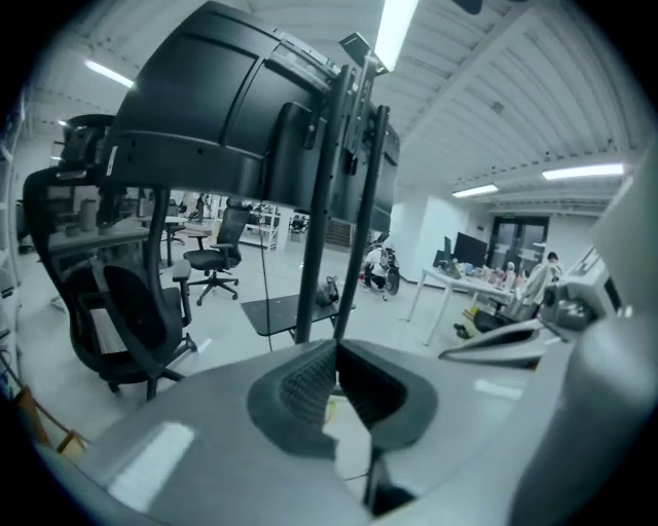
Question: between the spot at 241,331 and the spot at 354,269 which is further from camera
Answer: The spot at 241,331.

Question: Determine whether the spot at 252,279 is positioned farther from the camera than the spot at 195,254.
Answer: Yes.

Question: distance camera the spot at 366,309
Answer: Roughly 1.93 meters.

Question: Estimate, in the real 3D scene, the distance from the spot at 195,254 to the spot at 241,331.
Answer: Roughly 0.97 meters.

